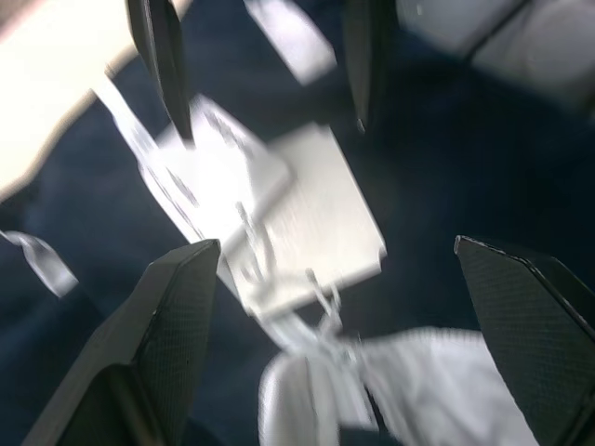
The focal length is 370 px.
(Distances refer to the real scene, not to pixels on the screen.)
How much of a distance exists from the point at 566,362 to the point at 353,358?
0.096 m

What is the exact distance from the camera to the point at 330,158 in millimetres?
187

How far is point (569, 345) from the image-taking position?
6.2 centimetres

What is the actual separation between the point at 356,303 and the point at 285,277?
0.036 m

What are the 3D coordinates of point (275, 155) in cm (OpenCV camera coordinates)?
(-1.2, -3.7, 19.5)

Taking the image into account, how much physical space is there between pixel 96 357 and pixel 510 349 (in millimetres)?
81

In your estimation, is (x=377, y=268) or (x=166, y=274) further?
(x=377, y=268)

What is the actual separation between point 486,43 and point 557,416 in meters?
0.192

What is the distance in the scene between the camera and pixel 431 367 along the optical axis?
137 mm

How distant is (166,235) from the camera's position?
0.628 feet

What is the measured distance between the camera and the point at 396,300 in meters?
0.153

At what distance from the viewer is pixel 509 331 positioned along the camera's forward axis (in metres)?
0.078

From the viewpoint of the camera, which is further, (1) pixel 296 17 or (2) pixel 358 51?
(1) pixel 296 17

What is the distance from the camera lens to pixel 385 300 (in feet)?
0.508

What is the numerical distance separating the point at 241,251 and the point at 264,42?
13.4cm

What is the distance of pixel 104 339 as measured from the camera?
2.37 inches

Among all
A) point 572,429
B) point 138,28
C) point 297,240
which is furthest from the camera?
point 297,240

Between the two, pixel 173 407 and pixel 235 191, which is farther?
pixel 235 191

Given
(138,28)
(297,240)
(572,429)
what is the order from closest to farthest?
(572,429)
(138,28)
(297,240)

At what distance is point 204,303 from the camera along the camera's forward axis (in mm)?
89

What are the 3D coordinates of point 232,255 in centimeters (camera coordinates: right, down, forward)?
(-3.2, 1.6, 18.4)

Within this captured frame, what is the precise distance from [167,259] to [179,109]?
0.271ft

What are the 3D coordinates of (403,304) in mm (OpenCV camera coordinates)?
(43, 33, 151)
